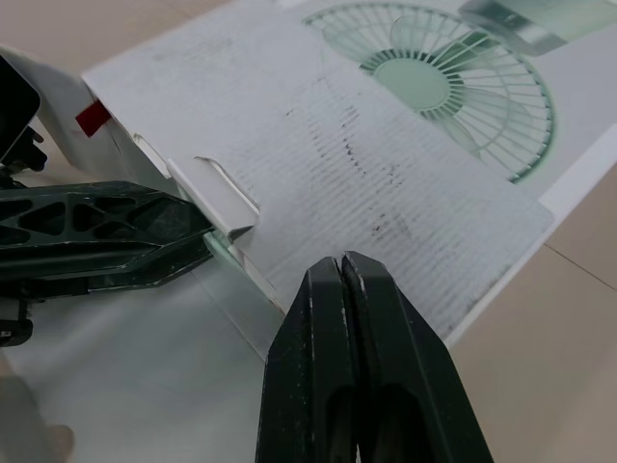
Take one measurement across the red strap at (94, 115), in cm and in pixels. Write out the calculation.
Real size ≈ 1.0 cm
Endpoints: (82, 127), (104, 107)
Size in pixels = √((104 − 82)² + (127 − 107)²) = 30 px
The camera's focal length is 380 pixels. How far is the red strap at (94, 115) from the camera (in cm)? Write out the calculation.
Depth = focal length × real size / size in pixels = 380 × 1.0 / 30 = 12.7 cm
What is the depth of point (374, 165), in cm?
11.8
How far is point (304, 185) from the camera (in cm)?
11.3
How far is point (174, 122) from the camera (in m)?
0.119
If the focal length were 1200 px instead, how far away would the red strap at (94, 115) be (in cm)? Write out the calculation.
Depth = focal length × real size / size in pixels = 1200 × 1.0 / 30 = 40.0 cm
